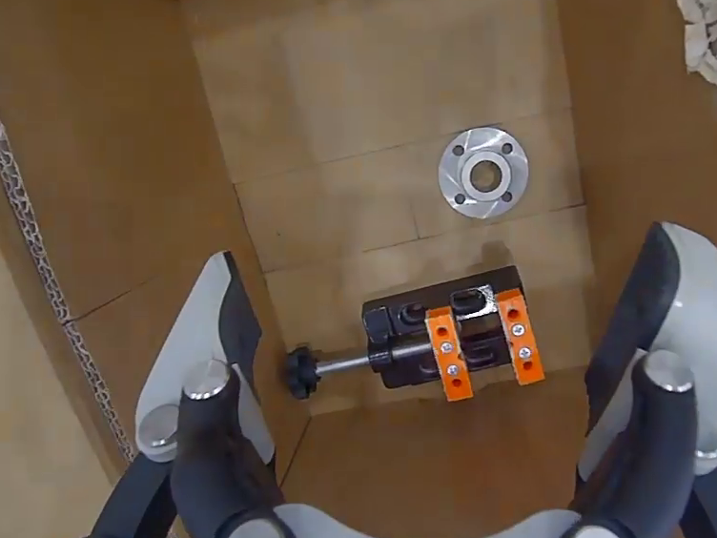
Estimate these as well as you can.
The round metal flange at <482, 169> is roughly 2.2 inches across.
Measured from the camera, the round metal flange at <482, 169> is 11.3 inches away.
